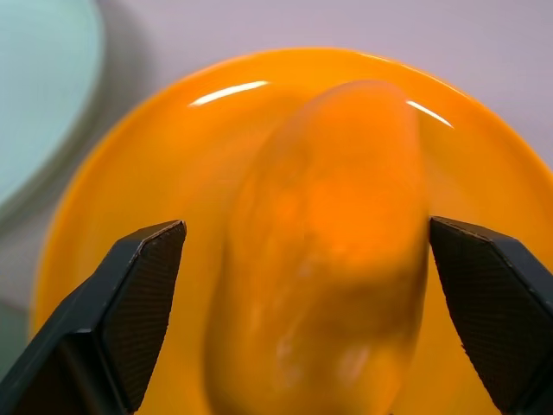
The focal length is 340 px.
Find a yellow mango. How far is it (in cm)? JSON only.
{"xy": [314, 326], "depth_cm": 7.5}
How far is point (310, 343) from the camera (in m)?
0.074
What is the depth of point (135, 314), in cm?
6.8
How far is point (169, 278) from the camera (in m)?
0.082
